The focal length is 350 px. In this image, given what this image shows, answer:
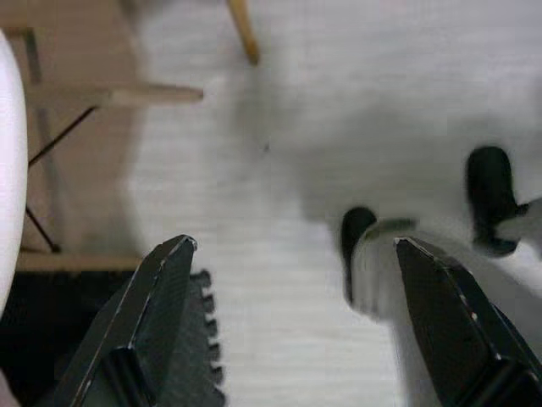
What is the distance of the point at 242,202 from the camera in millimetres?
675

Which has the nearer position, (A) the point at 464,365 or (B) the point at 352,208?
(A) the point at 464,365

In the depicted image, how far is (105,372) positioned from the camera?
0.064 m

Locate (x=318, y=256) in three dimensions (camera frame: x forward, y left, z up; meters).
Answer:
(0.671, -0.086, -0.104)

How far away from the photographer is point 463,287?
0.257 feet

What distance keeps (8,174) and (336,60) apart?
0.547 meters

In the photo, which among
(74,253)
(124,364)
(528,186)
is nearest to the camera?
(124,364)

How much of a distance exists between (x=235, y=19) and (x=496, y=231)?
0.550 m

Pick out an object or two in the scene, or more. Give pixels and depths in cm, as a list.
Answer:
- pale wood floor (297, 111): 64.3 cm

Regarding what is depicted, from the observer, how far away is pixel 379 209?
649 millimetres

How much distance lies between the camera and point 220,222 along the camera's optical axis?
27.05 inches

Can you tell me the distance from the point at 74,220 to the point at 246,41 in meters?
0.550

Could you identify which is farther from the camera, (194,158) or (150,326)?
(194,158)

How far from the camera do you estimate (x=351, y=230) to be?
64.1 centimetres

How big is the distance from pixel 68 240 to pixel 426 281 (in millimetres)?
867

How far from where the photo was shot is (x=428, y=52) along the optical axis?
0.606 meters

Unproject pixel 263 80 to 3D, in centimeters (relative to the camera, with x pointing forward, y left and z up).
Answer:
(64.0, 2.0, 22.6)

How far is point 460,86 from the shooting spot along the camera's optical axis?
0.607 m
